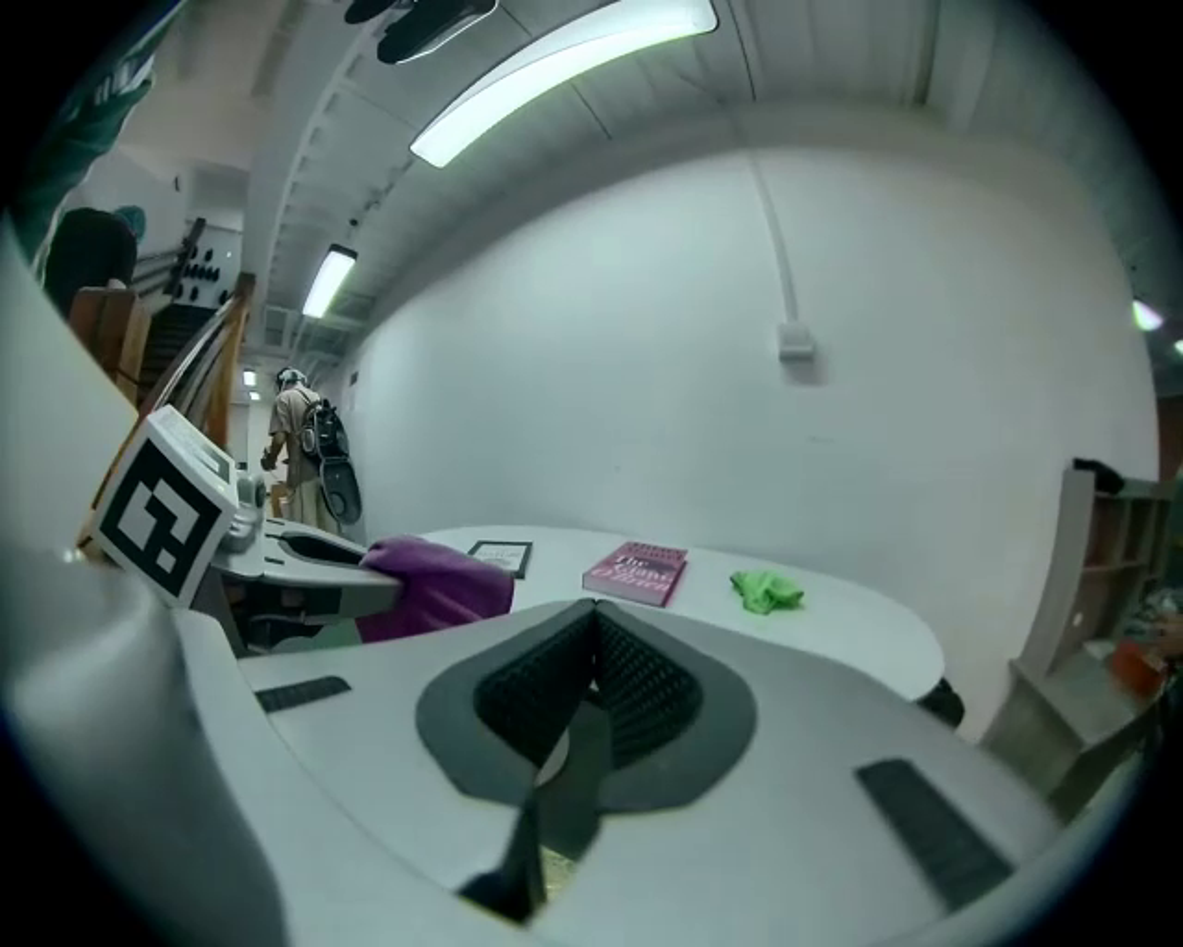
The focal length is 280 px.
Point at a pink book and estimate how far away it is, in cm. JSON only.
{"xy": [634, 574], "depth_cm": 50.0}
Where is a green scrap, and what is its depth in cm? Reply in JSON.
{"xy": [766, 590], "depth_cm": 40.1}
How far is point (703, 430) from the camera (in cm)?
73.7
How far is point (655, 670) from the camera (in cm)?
7.1
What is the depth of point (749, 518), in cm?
67.8
